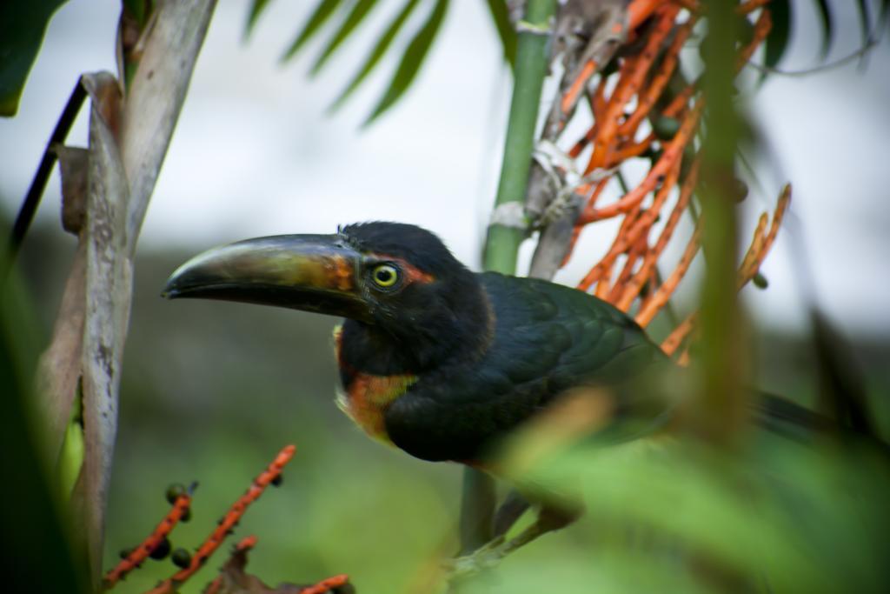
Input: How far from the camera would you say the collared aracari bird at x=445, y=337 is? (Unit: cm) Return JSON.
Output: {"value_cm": 70}
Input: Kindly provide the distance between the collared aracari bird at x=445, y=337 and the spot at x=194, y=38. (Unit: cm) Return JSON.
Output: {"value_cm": 22}
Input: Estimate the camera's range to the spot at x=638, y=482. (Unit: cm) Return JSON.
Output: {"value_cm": 39}
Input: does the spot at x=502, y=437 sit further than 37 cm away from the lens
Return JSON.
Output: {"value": true}
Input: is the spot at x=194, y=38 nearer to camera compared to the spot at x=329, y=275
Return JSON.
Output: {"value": true}
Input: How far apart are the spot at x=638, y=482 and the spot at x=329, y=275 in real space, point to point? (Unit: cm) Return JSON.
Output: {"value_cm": 30}
